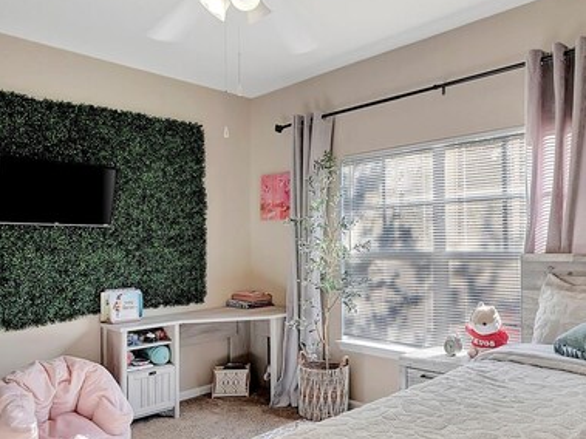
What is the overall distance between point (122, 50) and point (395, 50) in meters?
1.93

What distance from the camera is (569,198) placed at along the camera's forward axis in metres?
2.47

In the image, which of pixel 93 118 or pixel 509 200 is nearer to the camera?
pixel 509 200

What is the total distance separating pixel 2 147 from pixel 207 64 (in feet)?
4.97

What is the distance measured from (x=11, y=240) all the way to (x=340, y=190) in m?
2.27

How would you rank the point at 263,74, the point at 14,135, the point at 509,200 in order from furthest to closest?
the point at 263,74 > the point at 14,135 > the point at 509,200

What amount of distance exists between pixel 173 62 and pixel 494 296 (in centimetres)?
289

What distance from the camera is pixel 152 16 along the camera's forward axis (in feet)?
10.4

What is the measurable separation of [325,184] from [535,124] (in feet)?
5.39

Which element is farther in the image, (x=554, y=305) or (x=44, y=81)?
(x=44, y=81)

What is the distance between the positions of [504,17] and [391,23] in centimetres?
68

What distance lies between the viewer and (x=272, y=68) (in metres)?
4.02

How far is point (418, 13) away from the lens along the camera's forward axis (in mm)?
3009

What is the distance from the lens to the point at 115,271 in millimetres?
3872

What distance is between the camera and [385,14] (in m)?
3.05

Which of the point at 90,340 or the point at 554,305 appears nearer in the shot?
the point at 554,305

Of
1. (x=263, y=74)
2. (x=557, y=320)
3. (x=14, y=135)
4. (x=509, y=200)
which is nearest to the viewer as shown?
(x=557, y=320)

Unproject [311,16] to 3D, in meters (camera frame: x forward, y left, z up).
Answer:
(3.06, -0.13, 1.21)

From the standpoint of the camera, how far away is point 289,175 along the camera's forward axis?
14.1ft

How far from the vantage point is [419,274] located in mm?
3365

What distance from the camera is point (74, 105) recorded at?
375 centimetres

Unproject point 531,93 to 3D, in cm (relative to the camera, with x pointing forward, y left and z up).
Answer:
(268, -133, 70)

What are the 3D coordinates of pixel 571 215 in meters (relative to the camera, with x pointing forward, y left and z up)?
(2.47, -1.47, 0.02)
